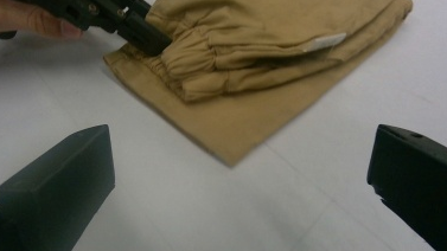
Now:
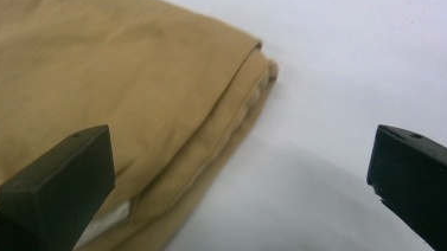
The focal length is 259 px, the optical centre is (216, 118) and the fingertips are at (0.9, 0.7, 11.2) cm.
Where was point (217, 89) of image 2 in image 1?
[379, 7]
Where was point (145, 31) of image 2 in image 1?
out of view
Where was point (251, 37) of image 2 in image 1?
out of view
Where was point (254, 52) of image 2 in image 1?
out of view
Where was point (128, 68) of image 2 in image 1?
out of view
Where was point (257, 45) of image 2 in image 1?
out of view
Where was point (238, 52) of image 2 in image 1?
out of view
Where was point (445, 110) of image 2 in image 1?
out of view
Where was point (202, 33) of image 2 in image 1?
out of view
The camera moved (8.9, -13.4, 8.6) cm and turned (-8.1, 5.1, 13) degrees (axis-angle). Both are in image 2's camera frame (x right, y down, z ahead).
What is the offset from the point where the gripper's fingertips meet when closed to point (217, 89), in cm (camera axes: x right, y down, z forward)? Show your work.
Same point in image 1: (379, 7)
Lens distortion: small
Corrected for the turn = (379, 7) rotated by (8.1, -5.1, -13) degrees = (327, -66)
Disparity in y = -66 − 89 = -155 px
Pixels from centre = -66 − 118 = -184 px
Depth = (focal length × move down − pixels from centre × move ahead) ÷ disparity = (259 × (-13.4) − (-184) × 8.6) ÷ (-155) = (-3470.6 − (-1582.4)) ÷ (-155) = -1888.2 ÷ (-155) = 12.2 cm
Right of the camera = (x − centre x) × depth ÷ focal length = (217 − 216) × 12.2 ÷ 259 = 0.0 cm
Down from the camera = (y − centre y) × depth ÷ focal length = (89 − 118) × 12.2 ÷ 259 = -1.4 cm
From the fingertips = (right, down, depth) − fingertips = (0.0, -1.4, 12.2) − (0.9, 0.7, 11.2) = (-0.9, -2.1, 1.0) cm
Would the fingertips close on that exact spot? no
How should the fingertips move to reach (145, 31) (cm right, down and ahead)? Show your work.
Same point in image 1: out of view, so can't triangulate
Estimated depth ≈ 14.3 cm
Right of the camera = (x − centre x) × depth ÷ focal length = (145 − 216) × 14.3 ÷ 259 = -3.9 cm
Down from the camera = (y − centre y) × depth ÷ focal length = (31 − 118) × 14.3 ÷ 259 = -4.8 cm
From the fingertips = (right, down, depth) − fingertips = (-3.9, -4.8, 14.3) − (0.9, 0.7, 11.2) = (-4.8, -5.5, 3.1) cm
Would the fingertips close on that exact spot? no
